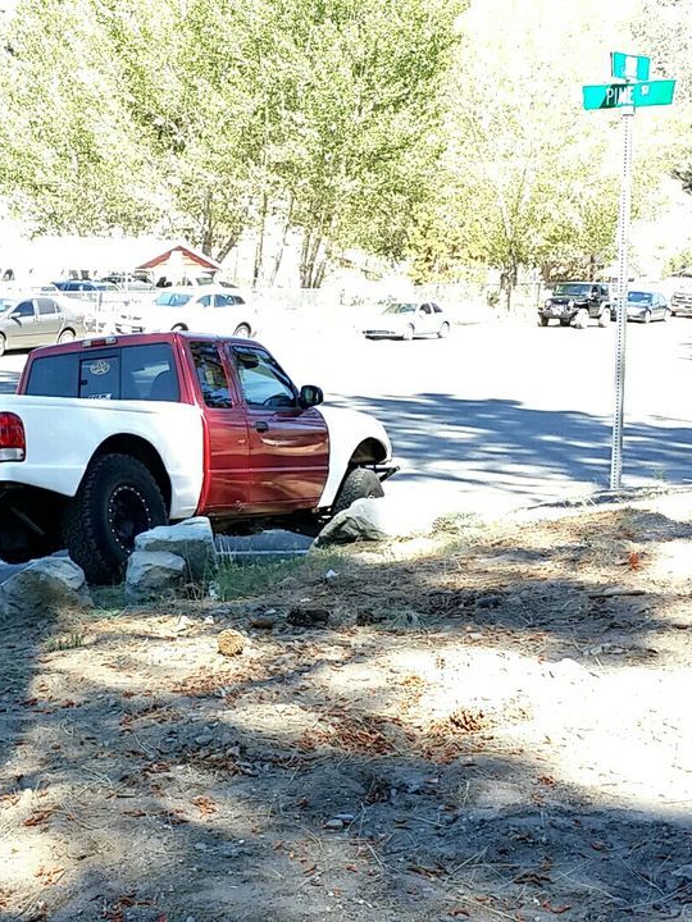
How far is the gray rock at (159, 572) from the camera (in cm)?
830.5
